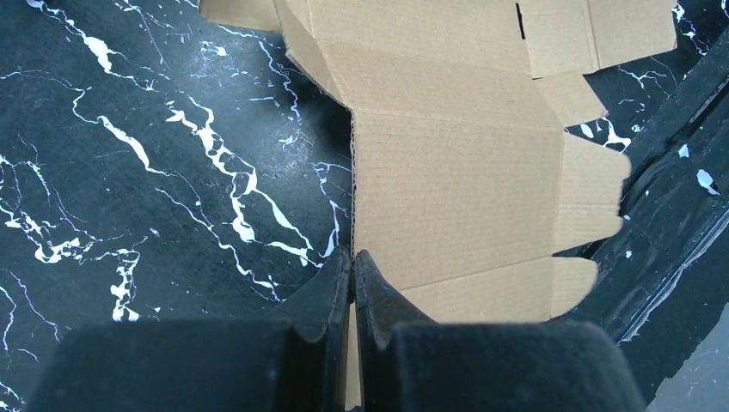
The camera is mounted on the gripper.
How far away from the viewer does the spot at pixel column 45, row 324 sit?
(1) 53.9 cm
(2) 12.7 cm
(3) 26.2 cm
3
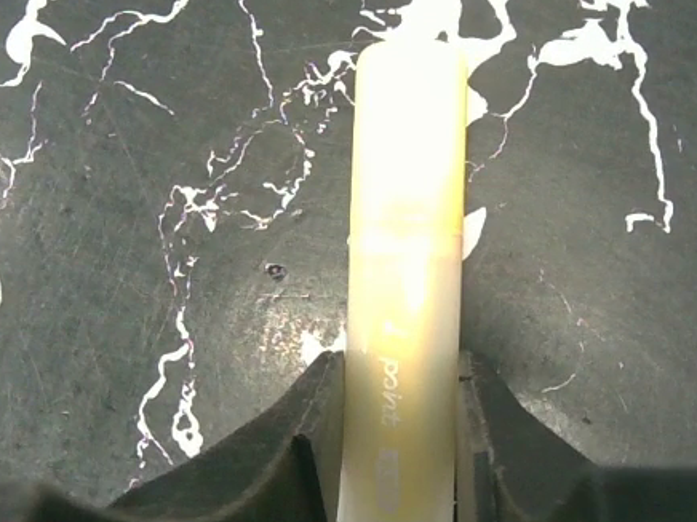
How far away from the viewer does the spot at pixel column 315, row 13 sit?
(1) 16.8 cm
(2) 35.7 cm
1
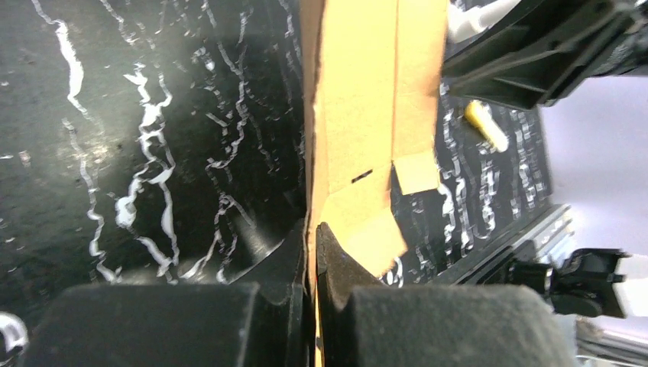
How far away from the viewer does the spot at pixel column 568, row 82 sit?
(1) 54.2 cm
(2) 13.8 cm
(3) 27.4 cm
3
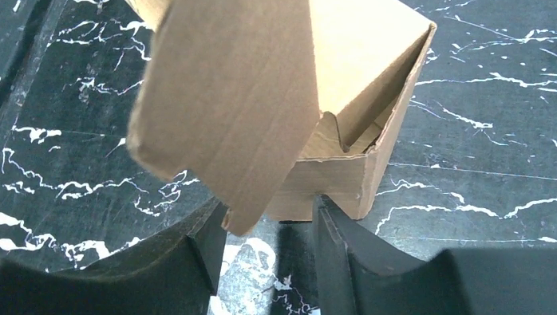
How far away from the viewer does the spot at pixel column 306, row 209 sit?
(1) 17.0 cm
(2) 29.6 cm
1
